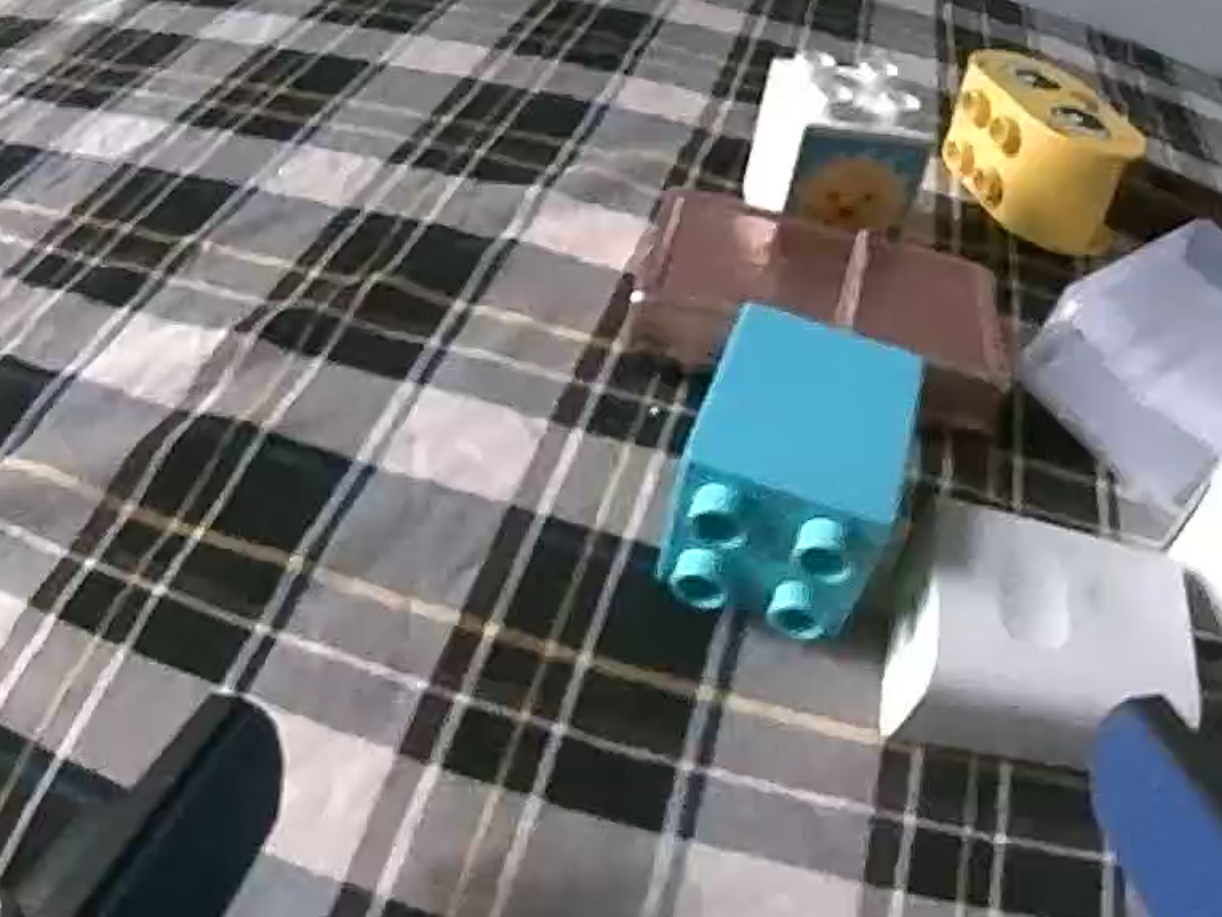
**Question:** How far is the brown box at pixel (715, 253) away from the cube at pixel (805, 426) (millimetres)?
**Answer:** 60 mm.

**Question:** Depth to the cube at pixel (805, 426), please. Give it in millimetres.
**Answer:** 144 mm.

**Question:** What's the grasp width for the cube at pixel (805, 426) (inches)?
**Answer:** 1.2 in.

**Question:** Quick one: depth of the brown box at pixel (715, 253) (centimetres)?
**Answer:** 19.2 cm.

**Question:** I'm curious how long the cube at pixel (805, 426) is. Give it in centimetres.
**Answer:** 4.7 cm.

